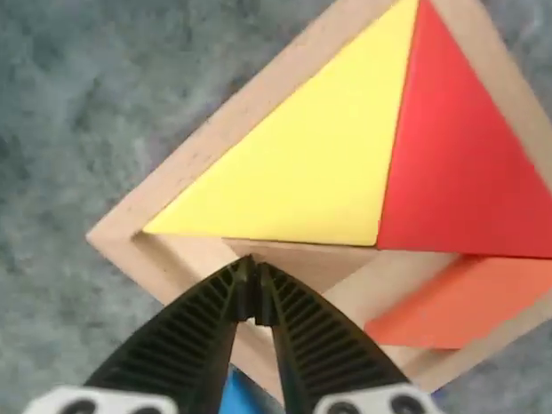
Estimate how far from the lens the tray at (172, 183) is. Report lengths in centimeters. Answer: It's 11.7 cm away.
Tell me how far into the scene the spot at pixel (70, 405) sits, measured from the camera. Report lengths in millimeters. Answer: Roughly 71 mm.
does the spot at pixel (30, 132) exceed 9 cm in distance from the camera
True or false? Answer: true
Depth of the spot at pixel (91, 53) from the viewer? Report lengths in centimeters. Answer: Its depth is about 11.2 cm.
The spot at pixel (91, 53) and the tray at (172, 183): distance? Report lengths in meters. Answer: 0.042 m or so.
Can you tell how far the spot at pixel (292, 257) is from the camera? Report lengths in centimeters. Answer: It's 12.9 cm away.
